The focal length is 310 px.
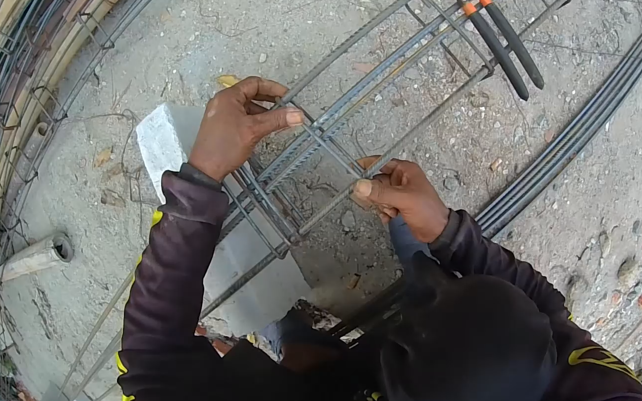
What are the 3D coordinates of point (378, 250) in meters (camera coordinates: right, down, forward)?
(0.109, 0.095, 0.568)

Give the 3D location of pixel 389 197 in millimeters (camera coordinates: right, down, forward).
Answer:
(74, -3, 323)

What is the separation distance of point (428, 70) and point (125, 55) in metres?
0.661

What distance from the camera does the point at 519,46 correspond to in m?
0.273

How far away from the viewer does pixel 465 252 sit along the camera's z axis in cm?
32.8

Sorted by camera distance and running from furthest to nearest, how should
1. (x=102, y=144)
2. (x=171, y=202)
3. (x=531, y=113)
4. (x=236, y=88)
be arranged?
(x=102, y=144) → (x=531, y=113) → (x=236, y=88) → (x=171, y=202)

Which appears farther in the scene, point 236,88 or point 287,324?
point 287,324

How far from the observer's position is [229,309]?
0.402 metres

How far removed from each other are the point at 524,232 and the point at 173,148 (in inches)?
25.51

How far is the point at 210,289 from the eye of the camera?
1.320 ft

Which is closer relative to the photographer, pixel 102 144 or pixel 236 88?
pixel 236 88

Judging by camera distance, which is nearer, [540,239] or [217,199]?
[217,199]

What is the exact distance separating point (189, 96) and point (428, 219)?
49.5cm

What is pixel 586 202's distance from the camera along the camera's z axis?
1.609 ft

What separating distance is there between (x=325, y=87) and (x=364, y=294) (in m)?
0.403

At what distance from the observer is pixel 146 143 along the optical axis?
1.229 ft

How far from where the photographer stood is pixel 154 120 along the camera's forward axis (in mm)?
368

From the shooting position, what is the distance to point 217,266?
39.3 cm

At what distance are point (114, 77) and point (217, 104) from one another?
1.661 ft

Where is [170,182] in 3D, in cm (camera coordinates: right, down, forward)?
(-14.6, -1.7, 27.0)

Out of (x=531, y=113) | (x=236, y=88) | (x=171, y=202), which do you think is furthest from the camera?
(x=531, y=113)

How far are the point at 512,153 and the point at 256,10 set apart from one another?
574 mm

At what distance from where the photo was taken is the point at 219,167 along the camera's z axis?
0.949 ft
